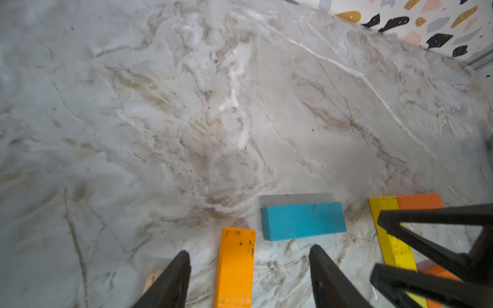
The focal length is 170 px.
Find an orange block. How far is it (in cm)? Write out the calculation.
Location: (237, 249)
Edge pixels: (217, 267), (253, 269)
Apparent size = √((253 − 217)² + (269 − 267)²) = 36 px
Real size ≈ 3.0 cm
Distance from the camera = focal length × real size ÷ apparent size = 170 × 3.0 ÷ 36 = 14.2 cm
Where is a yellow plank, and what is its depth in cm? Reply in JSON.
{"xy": [396, 250], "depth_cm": 19.5}
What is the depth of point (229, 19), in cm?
23.8
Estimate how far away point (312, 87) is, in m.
0.25
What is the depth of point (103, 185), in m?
0.14
